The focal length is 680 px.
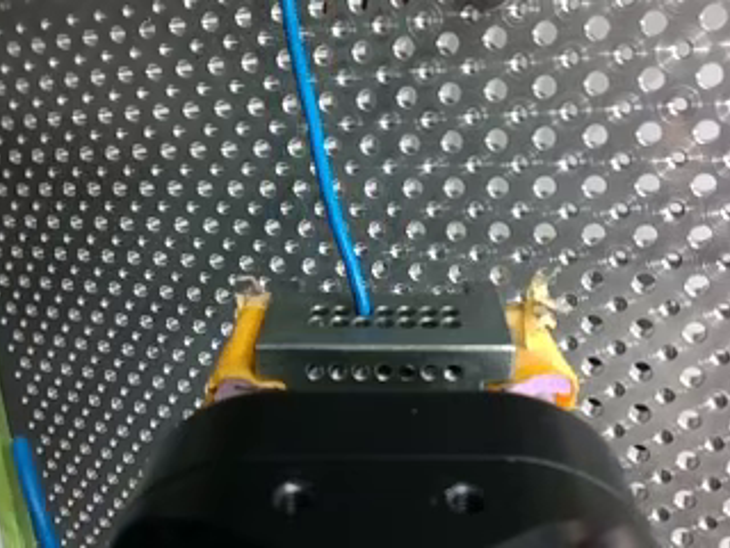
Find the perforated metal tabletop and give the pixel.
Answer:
[639,172]

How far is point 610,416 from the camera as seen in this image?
1.016ft

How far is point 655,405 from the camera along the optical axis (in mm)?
299

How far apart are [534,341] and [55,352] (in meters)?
0.421

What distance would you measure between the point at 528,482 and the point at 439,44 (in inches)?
9.90

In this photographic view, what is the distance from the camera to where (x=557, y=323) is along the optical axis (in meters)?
0.308

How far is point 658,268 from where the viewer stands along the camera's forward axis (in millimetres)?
282

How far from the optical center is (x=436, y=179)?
1.026ft

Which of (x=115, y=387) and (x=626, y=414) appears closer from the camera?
(x=626, y=414)

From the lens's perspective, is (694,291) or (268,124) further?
(268,124)

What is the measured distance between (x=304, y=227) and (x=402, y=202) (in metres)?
0.059

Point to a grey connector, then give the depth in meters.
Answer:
[379, 355], 0.115 meters

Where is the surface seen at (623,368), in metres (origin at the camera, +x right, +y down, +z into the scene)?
(0.115, 0.042, 0.301)

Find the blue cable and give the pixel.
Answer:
(322,172)

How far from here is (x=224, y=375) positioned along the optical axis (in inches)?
4.70

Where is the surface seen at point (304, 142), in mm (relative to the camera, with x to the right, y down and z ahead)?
(-30, -65, 339)

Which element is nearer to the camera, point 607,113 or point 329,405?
point 329,405

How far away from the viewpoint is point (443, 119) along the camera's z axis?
0.304 metres

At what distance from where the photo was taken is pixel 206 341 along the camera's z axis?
40.7 cm

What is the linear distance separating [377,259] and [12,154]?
9.84 inches
